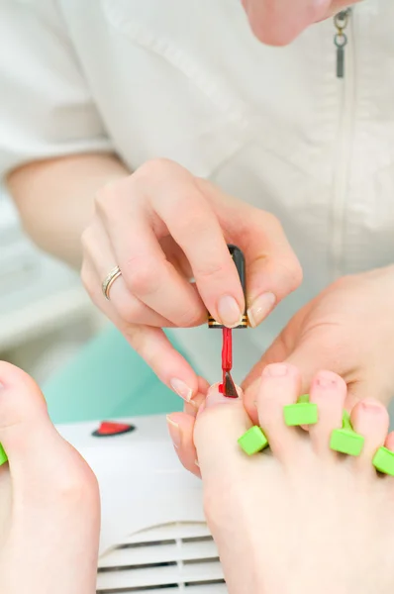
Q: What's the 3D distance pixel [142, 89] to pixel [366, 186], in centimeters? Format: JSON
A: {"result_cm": 17.5}
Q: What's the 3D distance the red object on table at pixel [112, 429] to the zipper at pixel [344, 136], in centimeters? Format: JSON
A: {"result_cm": 25.2}
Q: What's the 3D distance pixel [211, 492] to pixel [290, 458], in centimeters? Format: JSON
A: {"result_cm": 5.4}
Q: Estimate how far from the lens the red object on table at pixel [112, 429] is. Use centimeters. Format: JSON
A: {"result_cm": 65.9}
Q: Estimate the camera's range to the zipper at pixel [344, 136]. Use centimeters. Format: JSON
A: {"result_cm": 65.0}
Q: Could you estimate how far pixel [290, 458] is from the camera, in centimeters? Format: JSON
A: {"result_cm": 58.6}
